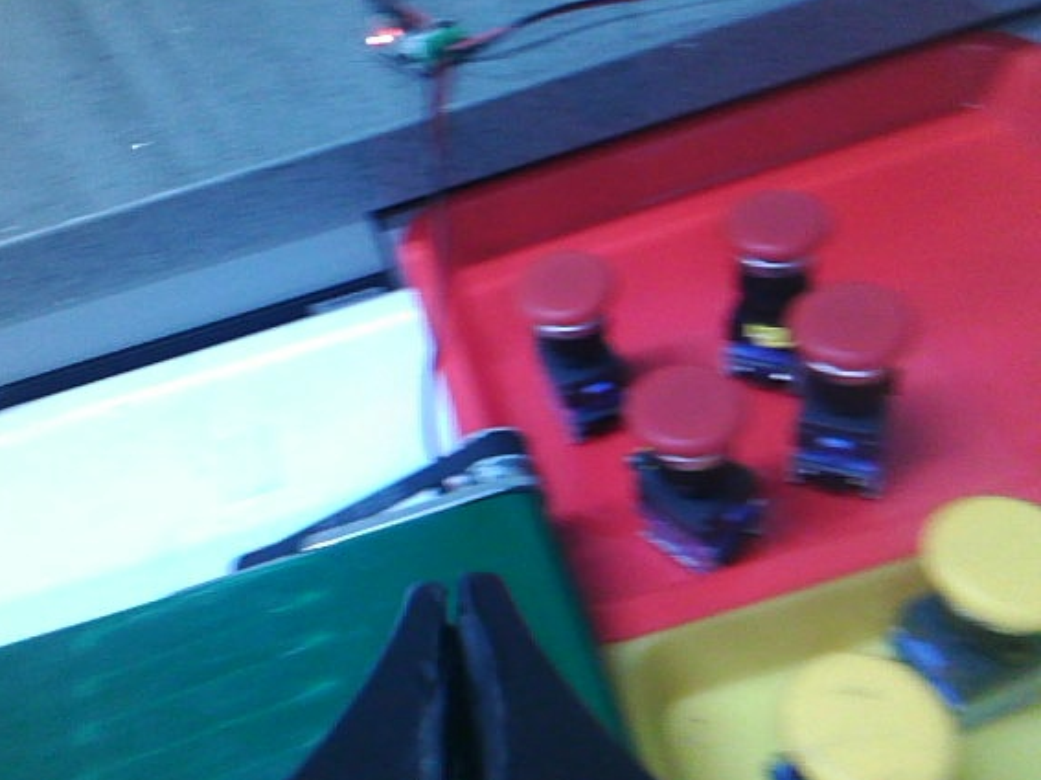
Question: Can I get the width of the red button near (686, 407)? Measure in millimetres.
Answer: 34 millimetres

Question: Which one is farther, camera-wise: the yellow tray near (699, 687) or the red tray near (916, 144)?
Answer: the red tray

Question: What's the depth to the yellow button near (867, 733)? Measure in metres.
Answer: 0.21 metres

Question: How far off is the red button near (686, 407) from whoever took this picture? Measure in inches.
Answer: 11 inches

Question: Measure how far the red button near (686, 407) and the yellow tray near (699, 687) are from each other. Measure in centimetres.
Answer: 9 centimetres

